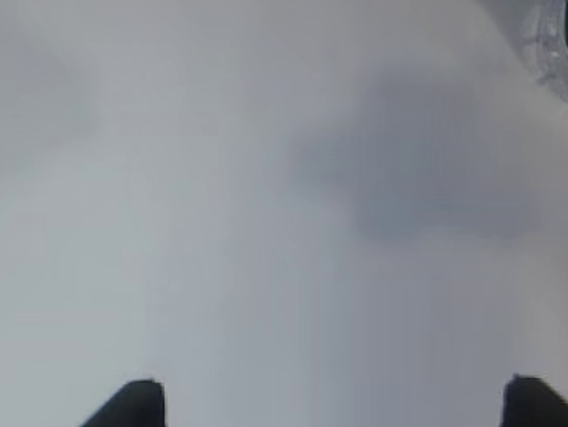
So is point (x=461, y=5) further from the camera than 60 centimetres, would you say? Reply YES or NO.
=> NO.
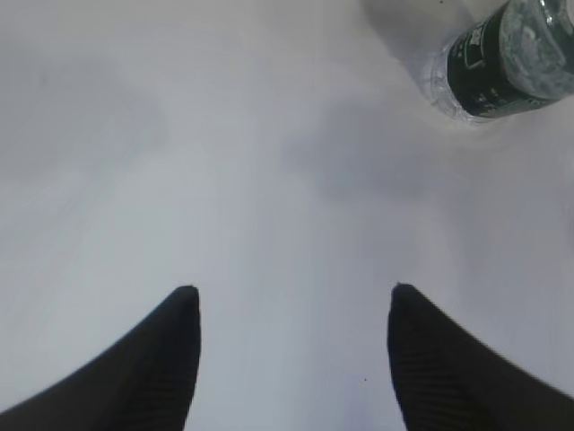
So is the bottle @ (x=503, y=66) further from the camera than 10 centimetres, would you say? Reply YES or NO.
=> YES.
